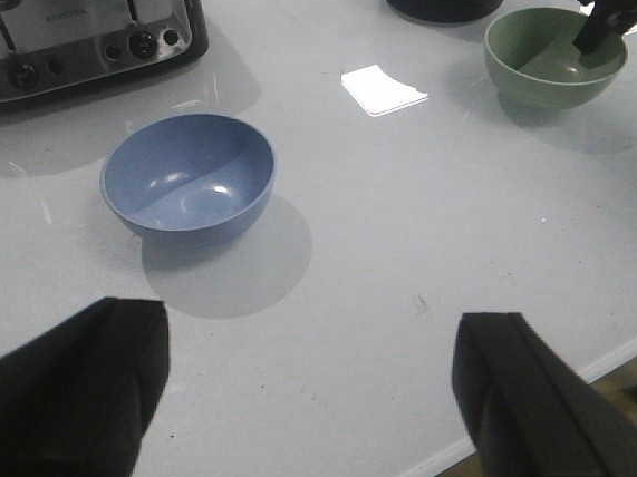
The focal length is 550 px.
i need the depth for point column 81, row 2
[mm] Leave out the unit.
506
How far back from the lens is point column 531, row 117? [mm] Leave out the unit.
554
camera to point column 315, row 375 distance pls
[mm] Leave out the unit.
378
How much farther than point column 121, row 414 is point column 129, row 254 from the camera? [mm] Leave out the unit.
362
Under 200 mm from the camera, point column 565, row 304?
Nope
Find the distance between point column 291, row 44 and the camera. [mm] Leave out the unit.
648
